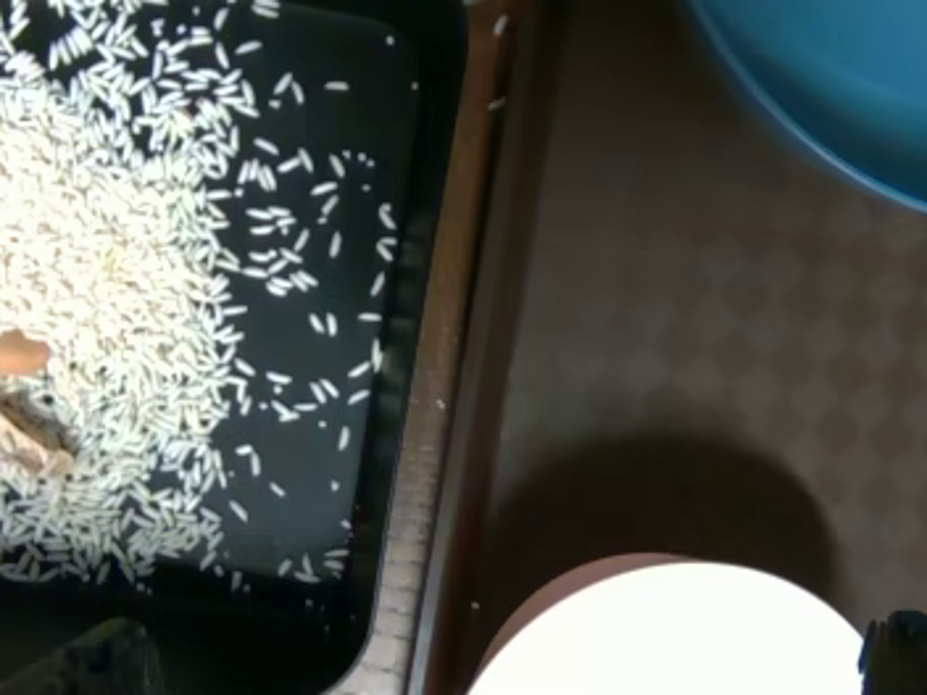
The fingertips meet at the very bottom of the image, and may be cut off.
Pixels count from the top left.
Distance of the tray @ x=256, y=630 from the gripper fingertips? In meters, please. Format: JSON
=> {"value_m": 0.161}
